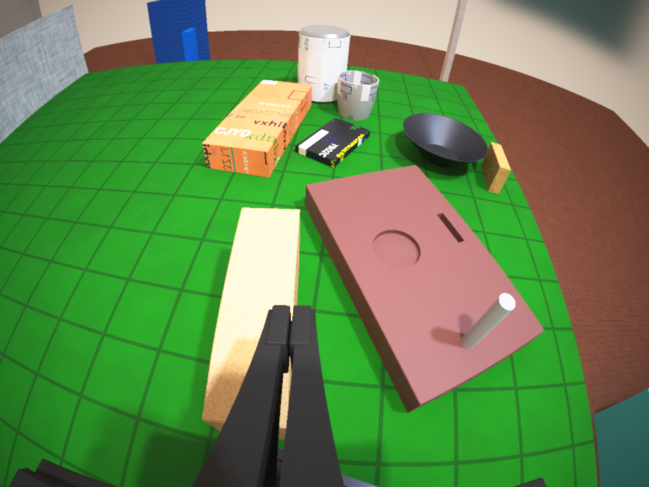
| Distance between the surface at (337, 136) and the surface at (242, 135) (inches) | 4.6 inches |
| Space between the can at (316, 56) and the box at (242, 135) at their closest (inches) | 0.3 inches |
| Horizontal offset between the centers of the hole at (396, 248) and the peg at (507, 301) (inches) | 3.6 inches |
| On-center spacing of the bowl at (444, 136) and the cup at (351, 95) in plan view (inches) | 5.7 inches |
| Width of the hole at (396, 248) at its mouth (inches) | 1.5 inches |
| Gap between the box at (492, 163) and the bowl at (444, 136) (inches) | 0.2 inches |
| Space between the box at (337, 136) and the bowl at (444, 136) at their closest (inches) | 1.8 inches |
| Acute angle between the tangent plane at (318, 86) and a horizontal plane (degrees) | 90° |
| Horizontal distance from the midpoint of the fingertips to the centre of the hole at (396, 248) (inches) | 5.0 inches |
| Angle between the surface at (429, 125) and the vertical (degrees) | 45° |
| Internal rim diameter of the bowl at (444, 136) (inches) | 4.2 inches |
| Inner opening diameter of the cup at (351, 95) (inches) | 2.1 inches |
